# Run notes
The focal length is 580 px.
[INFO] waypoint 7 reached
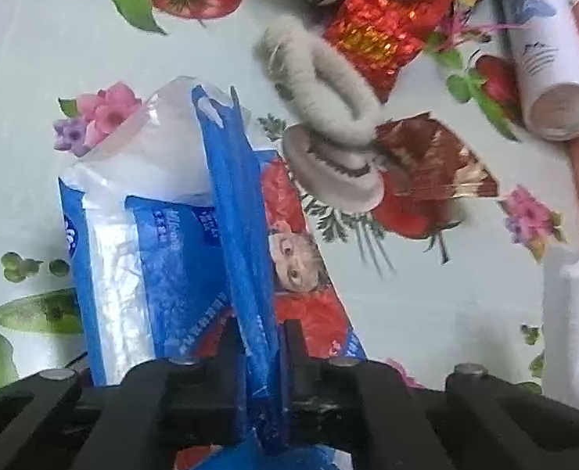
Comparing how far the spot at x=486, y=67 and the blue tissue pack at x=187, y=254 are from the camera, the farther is the spot at x=486, y=67.
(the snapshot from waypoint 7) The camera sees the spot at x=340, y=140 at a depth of 30.6 cm.
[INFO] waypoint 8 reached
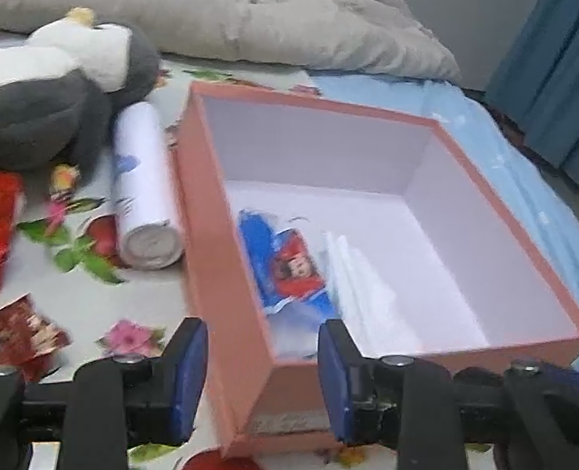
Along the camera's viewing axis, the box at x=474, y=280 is 62.3 cm out.
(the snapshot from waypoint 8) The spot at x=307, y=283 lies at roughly 51.8 cm from the camera.
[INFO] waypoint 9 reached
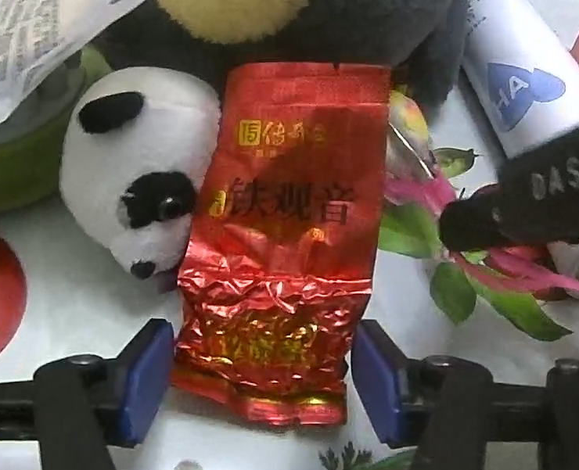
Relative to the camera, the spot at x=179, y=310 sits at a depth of 19.5 cm.
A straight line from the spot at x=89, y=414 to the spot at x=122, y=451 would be 8.5 cm long.
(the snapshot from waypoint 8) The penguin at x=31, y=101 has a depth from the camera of 46.5 cm.
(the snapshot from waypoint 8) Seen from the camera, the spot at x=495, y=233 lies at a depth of 59.6 cm.
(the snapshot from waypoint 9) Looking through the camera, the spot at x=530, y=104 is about 26.2 cm away.
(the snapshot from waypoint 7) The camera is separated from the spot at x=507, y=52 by 44.3 cm.
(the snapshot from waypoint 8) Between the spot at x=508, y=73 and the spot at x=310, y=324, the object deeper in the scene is the spot at x=508, y=73.
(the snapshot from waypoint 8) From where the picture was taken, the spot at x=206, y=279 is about 47.2 cm away.
